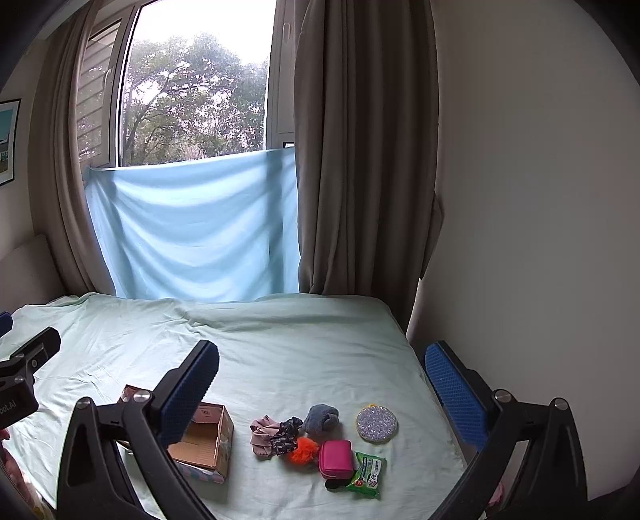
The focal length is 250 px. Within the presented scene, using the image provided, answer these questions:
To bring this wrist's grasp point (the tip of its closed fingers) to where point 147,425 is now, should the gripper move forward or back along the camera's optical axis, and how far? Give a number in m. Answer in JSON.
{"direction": "back", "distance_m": 0.080}

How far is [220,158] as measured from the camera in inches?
35.84

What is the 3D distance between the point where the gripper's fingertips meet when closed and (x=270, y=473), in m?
0.49

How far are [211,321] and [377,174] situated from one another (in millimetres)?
812

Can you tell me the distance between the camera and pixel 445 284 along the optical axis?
0.81 metres

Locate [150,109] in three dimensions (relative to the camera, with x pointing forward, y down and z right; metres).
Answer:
(0.776, -0.783, -0.823)

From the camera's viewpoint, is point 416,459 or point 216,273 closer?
point 416,459

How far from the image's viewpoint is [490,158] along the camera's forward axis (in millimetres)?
525

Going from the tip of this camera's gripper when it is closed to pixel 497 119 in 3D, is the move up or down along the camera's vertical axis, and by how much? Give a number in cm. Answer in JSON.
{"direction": "up", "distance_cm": 46.1}

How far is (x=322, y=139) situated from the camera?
74.1cm

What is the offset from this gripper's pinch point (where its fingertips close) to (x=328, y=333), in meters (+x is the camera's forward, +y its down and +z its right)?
(0.683, 0.175, 0.027)

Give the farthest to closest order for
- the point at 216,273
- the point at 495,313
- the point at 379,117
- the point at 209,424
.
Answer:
the point at 216,273, the point at 379,117, the point at 495,313, the point at 209,424

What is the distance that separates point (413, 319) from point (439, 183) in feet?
2.00

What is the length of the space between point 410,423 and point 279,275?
2.904ft

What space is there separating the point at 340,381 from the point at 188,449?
0.45 m

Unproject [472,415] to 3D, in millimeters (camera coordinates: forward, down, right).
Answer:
(64, 52, 55)

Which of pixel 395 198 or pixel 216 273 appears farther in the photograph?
pixel 216 273

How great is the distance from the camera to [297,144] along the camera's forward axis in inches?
30.48

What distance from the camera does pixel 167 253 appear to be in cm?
104.5

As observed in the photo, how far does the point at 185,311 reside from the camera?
2.797ft

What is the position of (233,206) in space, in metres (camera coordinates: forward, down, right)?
(1.008, -0.283, -0.379)

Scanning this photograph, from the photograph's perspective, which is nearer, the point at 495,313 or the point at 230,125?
the point at 495,313

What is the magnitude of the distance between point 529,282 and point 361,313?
1.928ft

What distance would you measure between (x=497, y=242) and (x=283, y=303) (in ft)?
2.46

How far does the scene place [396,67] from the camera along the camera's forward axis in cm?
64.9

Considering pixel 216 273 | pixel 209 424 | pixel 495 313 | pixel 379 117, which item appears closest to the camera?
pixel 209 424

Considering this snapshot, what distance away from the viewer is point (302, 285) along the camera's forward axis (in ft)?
3.33
